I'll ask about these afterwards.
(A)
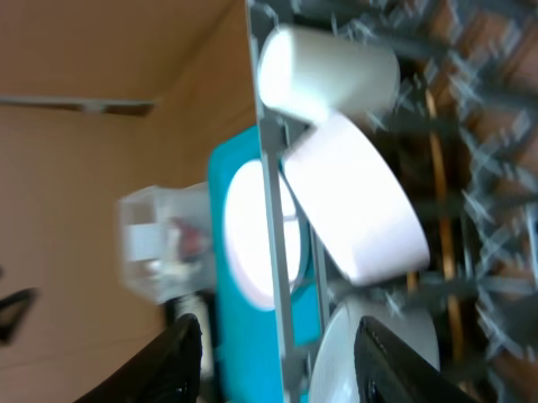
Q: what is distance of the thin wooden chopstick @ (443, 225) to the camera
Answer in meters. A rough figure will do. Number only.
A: 0.25
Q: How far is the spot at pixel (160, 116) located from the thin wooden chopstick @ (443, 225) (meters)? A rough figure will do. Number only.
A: 0.79
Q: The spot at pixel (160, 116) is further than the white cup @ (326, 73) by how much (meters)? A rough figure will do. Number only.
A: 0.66
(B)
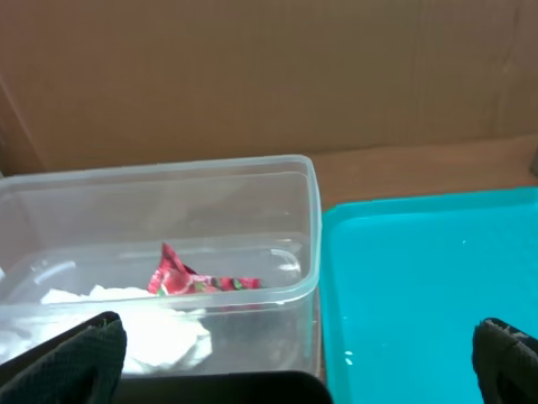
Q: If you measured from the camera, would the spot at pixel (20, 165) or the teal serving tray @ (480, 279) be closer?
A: teal serving tray @ (480, 279)
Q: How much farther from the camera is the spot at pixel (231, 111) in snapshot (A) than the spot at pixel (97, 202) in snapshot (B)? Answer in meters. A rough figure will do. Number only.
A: 0.18
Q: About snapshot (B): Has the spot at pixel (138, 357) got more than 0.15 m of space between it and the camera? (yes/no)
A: Yes.
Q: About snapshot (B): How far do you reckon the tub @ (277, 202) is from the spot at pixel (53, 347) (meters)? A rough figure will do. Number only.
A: 0.30
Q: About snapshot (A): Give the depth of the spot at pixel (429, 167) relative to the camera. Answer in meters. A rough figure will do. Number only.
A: 0.26
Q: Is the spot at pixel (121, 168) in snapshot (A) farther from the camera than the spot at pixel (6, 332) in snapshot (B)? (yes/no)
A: Yes.
